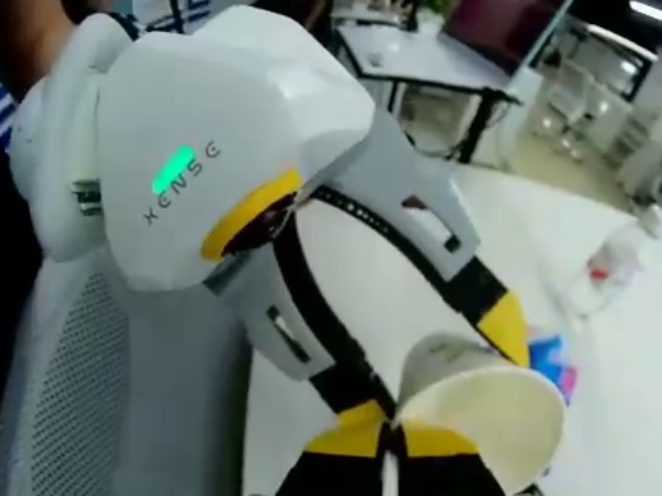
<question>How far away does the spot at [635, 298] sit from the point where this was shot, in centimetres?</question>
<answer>34.4 cm</answer>
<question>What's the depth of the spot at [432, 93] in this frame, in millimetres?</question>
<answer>2579 mm</answer>
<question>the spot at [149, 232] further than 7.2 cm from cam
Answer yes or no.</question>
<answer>no</answer>
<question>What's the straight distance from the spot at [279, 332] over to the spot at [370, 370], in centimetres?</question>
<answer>4.1 cm</answer>
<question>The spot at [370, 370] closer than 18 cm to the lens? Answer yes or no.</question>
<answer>yes</answer>
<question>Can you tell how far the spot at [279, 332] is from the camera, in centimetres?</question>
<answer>12.5 cm</answer>
